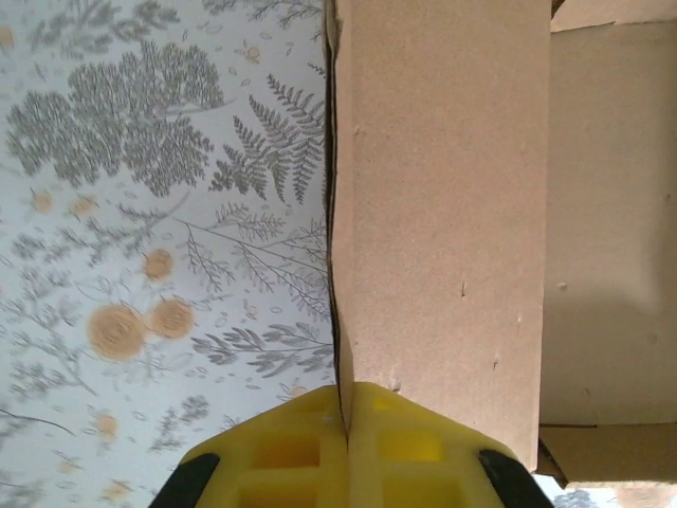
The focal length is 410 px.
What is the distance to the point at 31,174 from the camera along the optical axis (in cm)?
28.7

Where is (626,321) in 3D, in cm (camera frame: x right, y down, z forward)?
(19.3, 4.5, 27.7)

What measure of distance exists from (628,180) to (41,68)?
40.9 centimetres

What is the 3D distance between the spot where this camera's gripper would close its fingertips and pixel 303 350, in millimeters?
199

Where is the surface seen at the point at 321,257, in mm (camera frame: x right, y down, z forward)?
(-15, 2, 287)

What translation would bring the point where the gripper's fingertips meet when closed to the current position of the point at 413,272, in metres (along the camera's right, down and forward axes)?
(0.027, -0.027, 0.074)

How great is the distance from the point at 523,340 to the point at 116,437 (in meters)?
0.278

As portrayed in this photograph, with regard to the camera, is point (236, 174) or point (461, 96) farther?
point (236, 174)

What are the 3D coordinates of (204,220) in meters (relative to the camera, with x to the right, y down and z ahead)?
(-0.096, -0.024, 0.287)

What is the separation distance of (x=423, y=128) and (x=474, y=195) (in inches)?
1.36

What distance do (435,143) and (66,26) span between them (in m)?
0.285

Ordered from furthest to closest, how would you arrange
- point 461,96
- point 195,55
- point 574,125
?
point 195,55 → point 574,125 → point 461,96

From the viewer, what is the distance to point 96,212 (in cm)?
28.7

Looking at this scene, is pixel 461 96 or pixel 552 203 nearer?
pixel 461 96

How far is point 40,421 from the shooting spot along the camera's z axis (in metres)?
0.289

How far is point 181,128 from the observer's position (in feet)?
0.939

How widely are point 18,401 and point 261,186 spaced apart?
23.0 cm

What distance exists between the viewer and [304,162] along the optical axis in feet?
0.940

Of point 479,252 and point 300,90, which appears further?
point 300,90

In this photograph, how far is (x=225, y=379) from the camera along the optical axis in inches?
11.34

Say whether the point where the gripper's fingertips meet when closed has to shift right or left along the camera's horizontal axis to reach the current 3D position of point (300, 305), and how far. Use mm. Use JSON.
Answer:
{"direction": "left", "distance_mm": 30}

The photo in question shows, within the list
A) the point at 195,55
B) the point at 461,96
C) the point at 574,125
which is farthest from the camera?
the point at 195,55

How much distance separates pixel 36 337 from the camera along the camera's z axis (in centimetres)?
28.8

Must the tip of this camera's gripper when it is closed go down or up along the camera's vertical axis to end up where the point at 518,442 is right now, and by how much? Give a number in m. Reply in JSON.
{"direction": "down", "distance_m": 0.050}

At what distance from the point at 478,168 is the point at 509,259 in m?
0.041

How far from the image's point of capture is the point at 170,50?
0.286 metres

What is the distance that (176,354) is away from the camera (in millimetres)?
288
